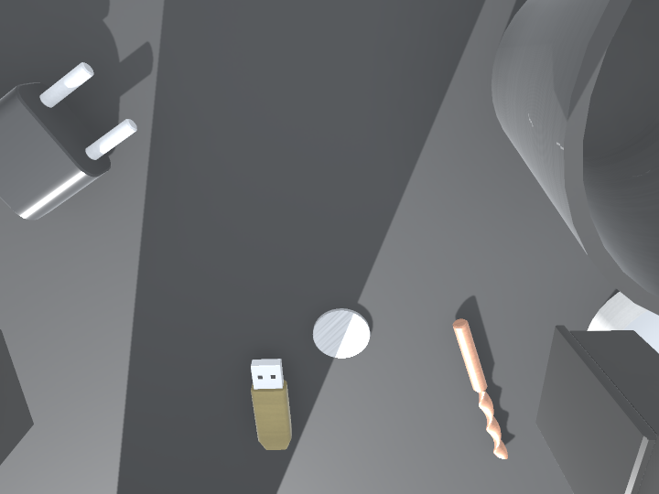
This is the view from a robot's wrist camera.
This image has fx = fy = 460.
1. In a straight line, how far is the plug from the fingertips?
1) 45.7 centimetres
2) 22.2 centimetres
3) 5.2 centimetres
4) 10.8 centimetres
4)
2. wrist view, fingers at the drill bit, up or down?
1) down
2) up
1)
3. The drill bit — how far ahead of the fingertips along the approach axis?
1) 9.0 centimetres
2) 16.0 centimetres
1)
4. How far are the pincers' tips from the coin?
1) 4.1 centimetres
2) 10.7 centimetres
3) 6.6 centimetres
2)
5. Is the tool tip left of point (192, 395)?
1) No
2) Yes
1)
